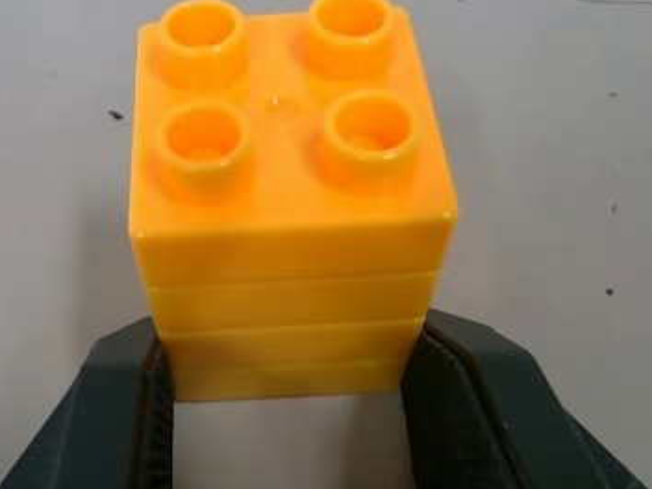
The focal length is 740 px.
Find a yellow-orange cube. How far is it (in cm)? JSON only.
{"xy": [291, 202], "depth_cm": 7.4}
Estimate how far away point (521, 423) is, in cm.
6.8
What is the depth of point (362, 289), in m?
0.082
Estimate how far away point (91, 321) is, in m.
0.104
